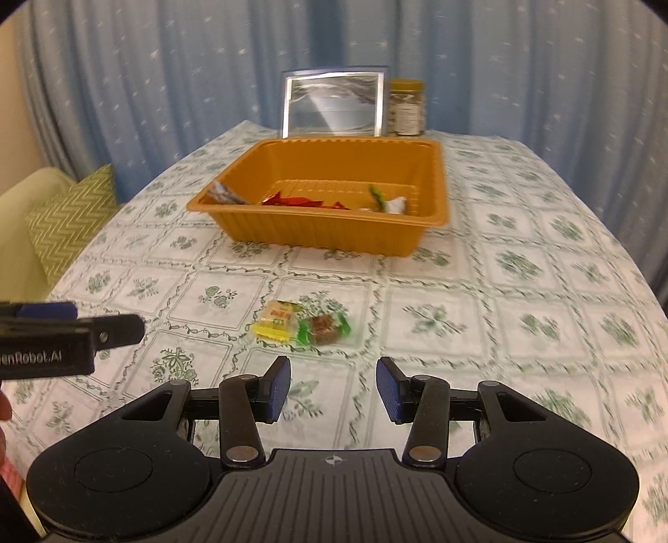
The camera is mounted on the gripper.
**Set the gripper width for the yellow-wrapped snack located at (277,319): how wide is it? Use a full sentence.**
The yellow-wrapped snack located at (277,319) is roughly 3.3 centimeters across.

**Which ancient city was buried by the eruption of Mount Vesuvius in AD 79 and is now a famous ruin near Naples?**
Pompeii was buried by that eruption.

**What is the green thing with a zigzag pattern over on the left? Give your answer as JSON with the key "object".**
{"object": "cushion"}

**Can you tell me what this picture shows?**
A black gripper reaches over a table with a leaf-patterned cloth, where small wrapped snacks lie in front of an orange tray, with a blue curtain behind.

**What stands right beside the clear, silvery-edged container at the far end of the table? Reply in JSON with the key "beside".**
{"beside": "a jar with a yellow lid"}

